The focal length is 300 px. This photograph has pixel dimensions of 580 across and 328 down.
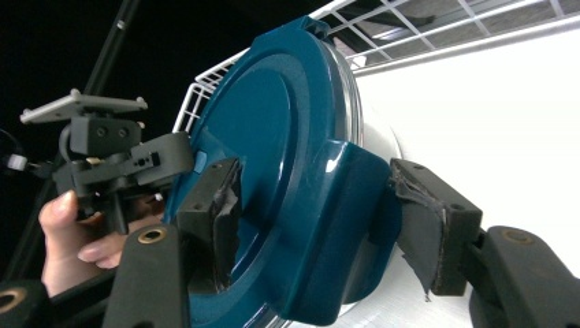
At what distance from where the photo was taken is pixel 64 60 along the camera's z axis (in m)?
0.897

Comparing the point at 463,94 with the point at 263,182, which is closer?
the point at 263,182

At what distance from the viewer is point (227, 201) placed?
7.9 centimetres

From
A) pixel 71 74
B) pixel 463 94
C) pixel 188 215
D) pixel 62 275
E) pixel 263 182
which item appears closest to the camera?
pixel 188 215

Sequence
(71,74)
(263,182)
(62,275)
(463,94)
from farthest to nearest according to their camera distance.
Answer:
1. (71,74)
2. (62,275)
3. (463,94)
4. (263,182)

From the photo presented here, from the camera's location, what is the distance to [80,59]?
3.008ft

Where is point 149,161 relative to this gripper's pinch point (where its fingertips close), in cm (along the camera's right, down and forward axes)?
(-8.7, -0.8, 5.5)

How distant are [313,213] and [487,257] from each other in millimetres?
37

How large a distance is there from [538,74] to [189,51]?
118.6 centimetres

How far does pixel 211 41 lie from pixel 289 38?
1187mm

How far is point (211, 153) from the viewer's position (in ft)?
0.549

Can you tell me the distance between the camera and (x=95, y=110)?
0.239 meters

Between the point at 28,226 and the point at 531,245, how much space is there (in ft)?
3.871

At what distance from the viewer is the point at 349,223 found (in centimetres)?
7.1

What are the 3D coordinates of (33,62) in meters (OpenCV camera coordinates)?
(-0.744, -0.296, 0.859)

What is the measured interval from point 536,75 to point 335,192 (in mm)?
103

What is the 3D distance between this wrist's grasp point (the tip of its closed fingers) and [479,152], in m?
0.072

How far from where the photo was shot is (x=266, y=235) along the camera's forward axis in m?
0.084

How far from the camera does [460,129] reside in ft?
0.433

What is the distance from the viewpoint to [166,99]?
109.3cm

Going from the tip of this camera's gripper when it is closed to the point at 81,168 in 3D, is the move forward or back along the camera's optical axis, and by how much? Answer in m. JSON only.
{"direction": "forward", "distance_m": 0.065}

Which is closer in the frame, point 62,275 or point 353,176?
point 353,176

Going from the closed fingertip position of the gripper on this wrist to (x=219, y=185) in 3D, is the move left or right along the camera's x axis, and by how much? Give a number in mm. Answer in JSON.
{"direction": "left", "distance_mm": 27}

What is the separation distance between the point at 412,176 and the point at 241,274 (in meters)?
0.056

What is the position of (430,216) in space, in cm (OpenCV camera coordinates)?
(3.4, 1.3, 7.2)

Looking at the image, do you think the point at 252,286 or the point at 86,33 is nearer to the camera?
the point at 252,286

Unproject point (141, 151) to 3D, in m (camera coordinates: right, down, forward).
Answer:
(-0.085, -0.007, 0.171)
